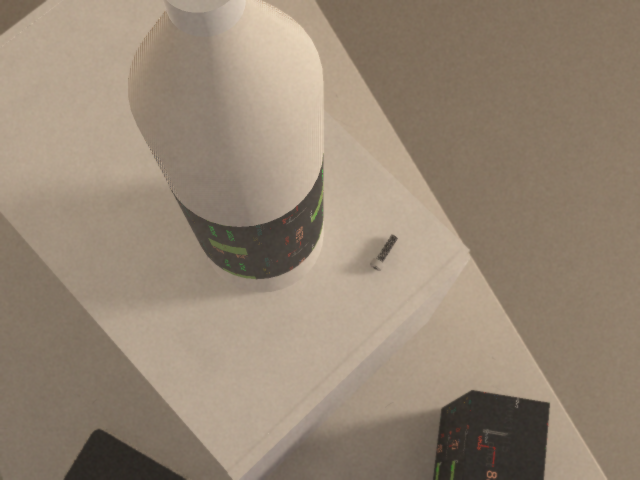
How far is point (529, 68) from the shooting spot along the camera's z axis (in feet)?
5.96

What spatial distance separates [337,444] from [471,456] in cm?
19.8

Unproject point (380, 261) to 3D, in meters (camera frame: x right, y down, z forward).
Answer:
(0.043, 0.015, 0.564)

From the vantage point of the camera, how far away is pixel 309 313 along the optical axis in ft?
1.84

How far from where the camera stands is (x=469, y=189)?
1.73 metres

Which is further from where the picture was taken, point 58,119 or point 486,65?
point 486,65

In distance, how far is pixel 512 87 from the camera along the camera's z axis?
1.80m

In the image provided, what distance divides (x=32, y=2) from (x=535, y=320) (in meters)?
1.36

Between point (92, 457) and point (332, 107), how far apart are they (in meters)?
0.44

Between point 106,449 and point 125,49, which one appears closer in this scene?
point 125,49

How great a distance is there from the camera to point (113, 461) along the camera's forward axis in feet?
2.51

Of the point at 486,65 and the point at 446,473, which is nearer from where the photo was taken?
the point at 446,473

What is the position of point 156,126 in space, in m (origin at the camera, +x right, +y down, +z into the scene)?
(-0.070, -0.049, 0.339)

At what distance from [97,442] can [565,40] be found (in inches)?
58.19

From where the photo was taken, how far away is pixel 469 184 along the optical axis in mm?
1736

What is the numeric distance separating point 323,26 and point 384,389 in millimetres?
415

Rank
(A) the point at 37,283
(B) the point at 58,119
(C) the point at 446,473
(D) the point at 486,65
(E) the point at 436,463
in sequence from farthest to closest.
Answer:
(D) the point at 486,65 → (A) the point at 37,283 → (E) the point at 436,463 → (C) the point at 446,473 → (B) the point at 58,119

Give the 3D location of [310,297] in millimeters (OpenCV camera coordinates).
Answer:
(-7, 41, 566)

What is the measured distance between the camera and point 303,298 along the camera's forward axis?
566mm

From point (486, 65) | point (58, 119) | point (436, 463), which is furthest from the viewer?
point (486, 65)

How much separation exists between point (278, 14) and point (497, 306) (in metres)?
0.54

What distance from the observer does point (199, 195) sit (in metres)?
0.38

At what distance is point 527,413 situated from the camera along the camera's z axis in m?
0.62
